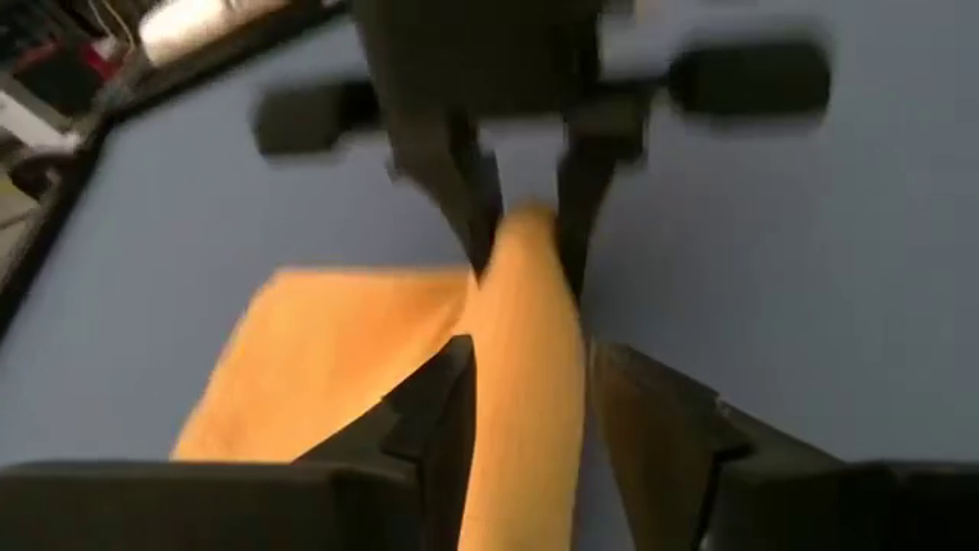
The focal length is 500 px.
Q: Lateral shift needed to align the end effector with the cloth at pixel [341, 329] (inches)?
A: 3.7 inches to the left.
Q: How deep is the cloth relative to the fingertips, in the gripper's pointing direction (inches)?
A: Still 6.0 inches.
